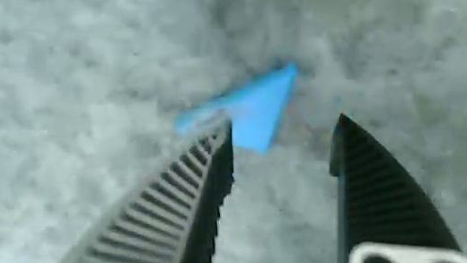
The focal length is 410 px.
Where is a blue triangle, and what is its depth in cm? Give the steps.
Position in the image: (253, 107)
Edges: (233, 92), (261, 152)
Span in pixels = √((261 − 233)² + (152 − 92)²) = 66 px
Real span ≈ 2.4 cm
Depth = focal length × real span ÷ span in pixels = 410 × 2.4 ÷ 66 = 14.9 cm
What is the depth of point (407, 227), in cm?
8.6
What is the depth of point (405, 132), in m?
0.152
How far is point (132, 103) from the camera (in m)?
0.146
